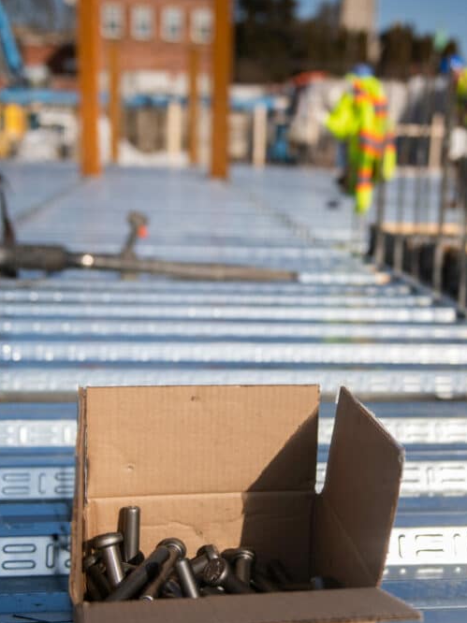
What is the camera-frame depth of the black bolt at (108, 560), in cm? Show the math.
Edge pixels: (108, 533), (112, 589)
Actual size across the line of sight: about 13.3 cm
Size in the image = sqrt((112 - 108)^2 + (589 - 533)^2) = 56 px
Focal length: about 870 px
Depth = focal length * actual size / size in the image = 870 * 13.3 / 56 = 206.6 cm
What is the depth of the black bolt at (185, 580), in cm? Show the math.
Edge pixels: (179, 558), (192, 598)
Actual size across the line of sight: about 9.7 cm
Size in the image = sqrt((192 - 179)^2 + (598 - 558)^2) = 42 px
Depth = focal length * actual size / size in the image = 870 * 9.7 / 42 = 200.9 cm
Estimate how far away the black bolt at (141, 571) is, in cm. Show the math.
Edge pixels: (164, 547), (111, 602)
Actual size across the line of sight: about 17.4 cm
Size in the image = sqrt((164 - 111)^2 + (602 - 547)^2) = 76 px
Depth = focal length * actual size / size in the image = 870 * 17.4 / 76 = 199.2 cm
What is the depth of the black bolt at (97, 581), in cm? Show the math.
Edge pixels: (94, 556), (99, 601)
Actual size across the line of sight: about 10.7 cm
Size in the image = sqrt((99 - 94)^2 + (601 - 556)^2) = 45 px
Depth = focal length * actual size / size in the image = 870 * 10.7 / 45 = 206.9 cm
